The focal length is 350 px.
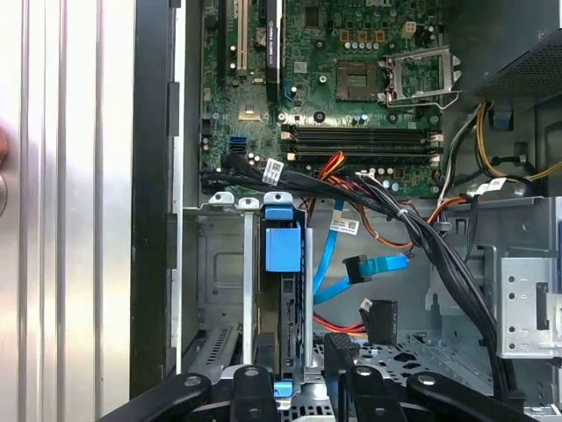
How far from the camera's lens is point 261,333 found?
0.701ft

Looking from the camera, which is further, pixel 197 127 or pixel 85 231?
pixel 85 231

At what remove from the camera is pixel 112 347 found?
365 millimetres

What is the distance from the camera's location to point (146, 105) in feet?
0.638

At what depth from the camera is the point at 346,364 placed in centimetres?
12.6

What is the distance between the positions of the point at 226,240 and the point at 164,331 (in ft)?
0.572

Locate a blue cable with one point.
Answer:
[327, 264]

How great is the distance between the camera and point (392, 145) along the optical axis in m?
0.347

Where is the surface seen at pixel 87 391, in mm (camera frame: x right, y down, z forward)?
(-202, 186, 364)

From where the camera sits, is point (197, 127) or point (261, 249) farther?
point (197, 127)

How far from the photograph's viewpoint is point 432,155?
33.2 centimetres

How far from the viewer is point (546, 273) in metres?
0.208

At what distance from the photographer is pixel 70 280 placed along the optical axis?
0.365 metres

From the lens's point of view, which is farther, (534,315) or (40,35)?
(40,35)

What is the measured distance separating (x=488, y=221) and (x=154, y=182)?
25.0 centimetres

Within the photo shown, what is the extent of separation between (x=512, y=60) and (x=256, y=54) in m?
0.224

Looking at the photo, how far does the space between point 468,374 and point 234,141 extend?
29.0 centimetres

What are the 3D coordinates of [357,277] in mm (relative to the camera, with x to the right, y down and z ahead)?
(41, 32, 181)
